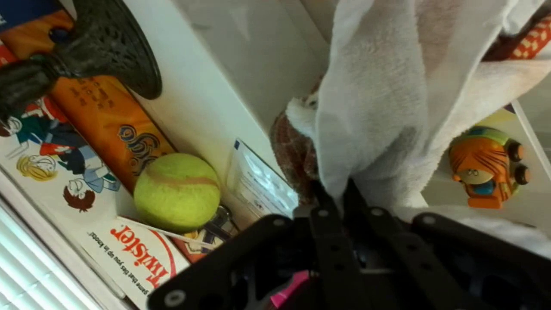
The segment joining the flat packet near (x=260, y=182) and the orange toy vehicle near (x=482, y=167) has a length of 40.3 cm.
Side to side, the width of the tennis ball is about 6.2 cm.
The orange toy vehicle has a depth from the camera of 46.1 cm.
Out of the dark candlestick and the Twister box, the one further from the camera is the Twister box.
